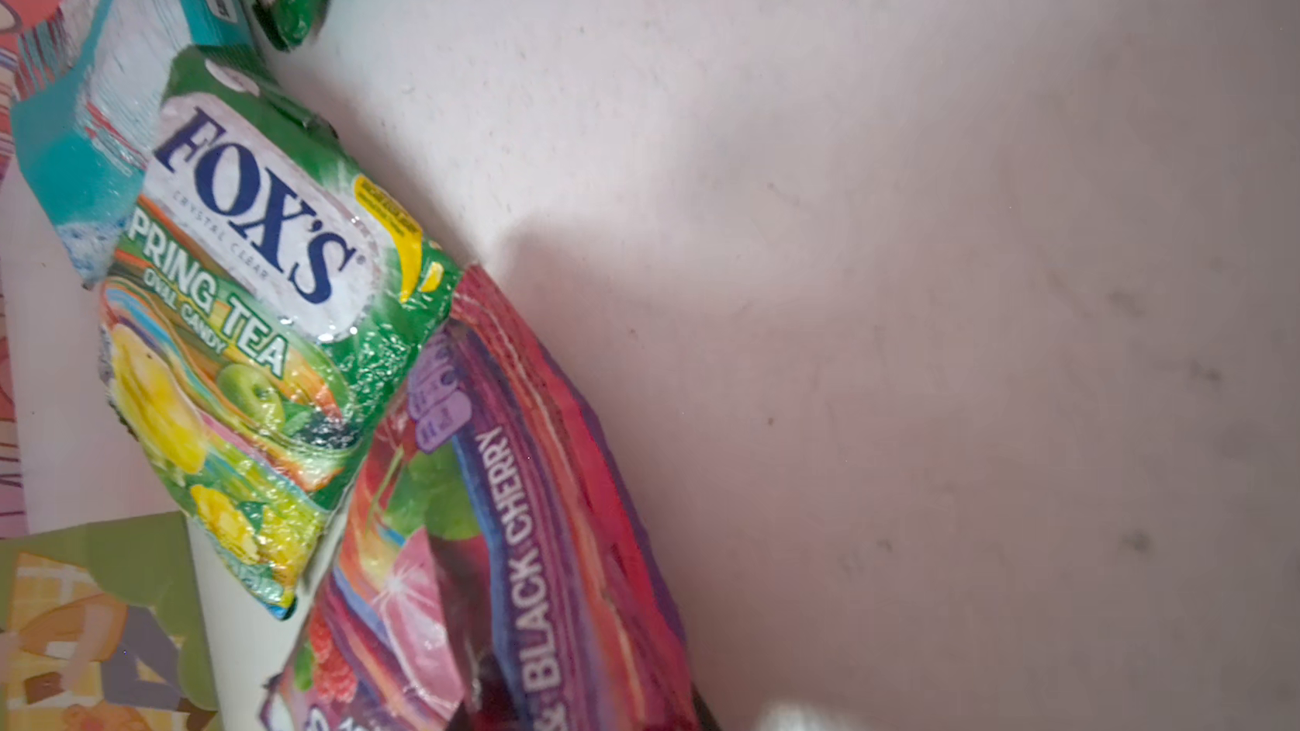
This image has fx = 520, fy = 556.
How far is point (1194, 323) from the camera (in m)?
0.069
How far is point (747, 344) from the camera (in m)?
0.102
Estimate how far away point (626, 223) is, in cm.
11.5
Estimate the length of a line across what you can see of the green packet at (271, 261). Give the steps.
Actual size ≈ 12.6 cm
Edge pixels: (159, 475), (336, 138)
Apparent size = √((336 - 159)² + (475 - 138)²) = 381 px
